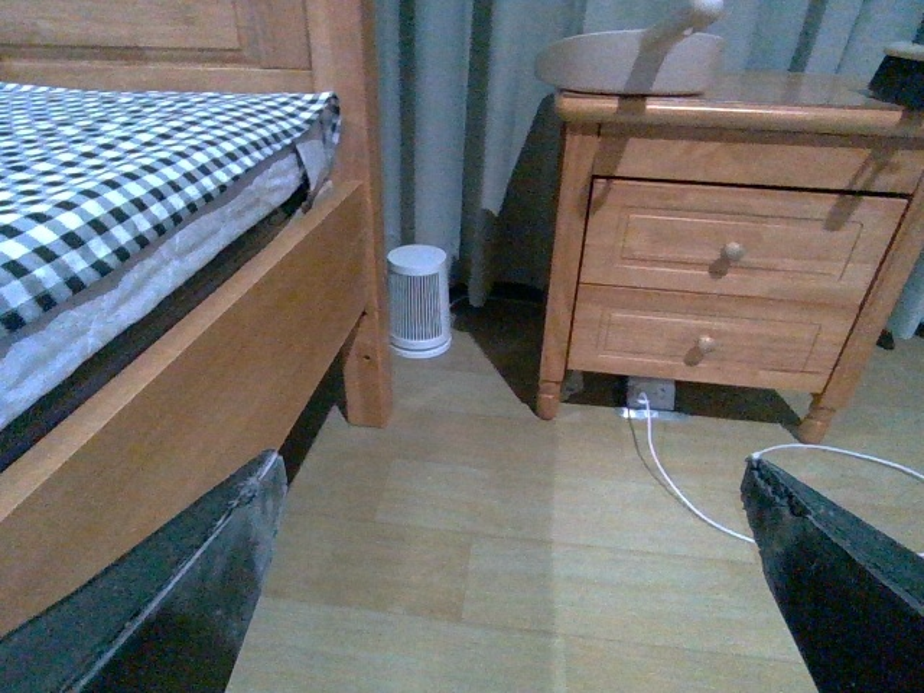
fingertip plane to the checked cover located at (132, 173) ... 27.7 centimetres
